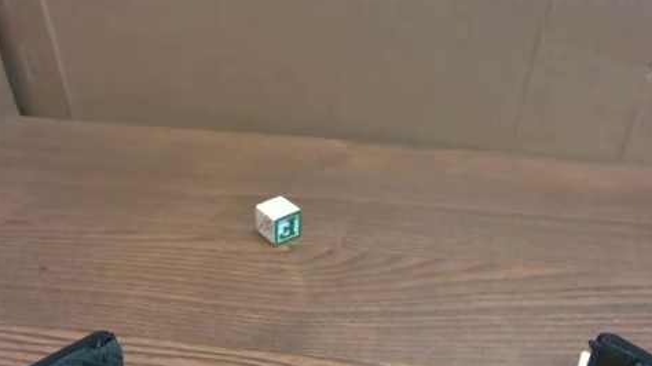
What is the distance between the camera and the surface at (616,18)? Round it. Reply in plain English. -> Roughly 51 cm.
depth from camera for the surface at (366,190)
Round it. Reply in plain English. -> About 50 cm.
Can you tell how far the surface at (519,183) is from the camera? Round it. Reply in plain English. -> It's 52 cm away.
